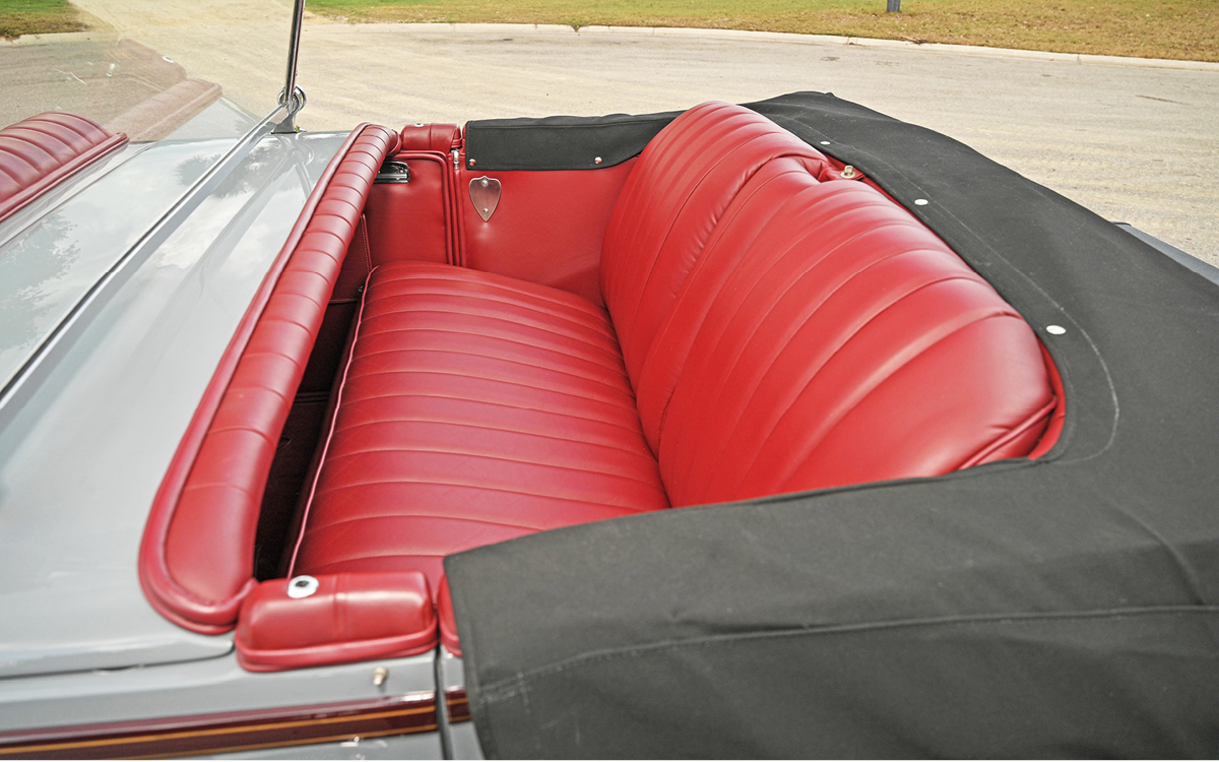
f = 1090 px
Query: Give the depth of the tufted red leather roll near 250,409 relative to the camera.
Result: 1.99 meters
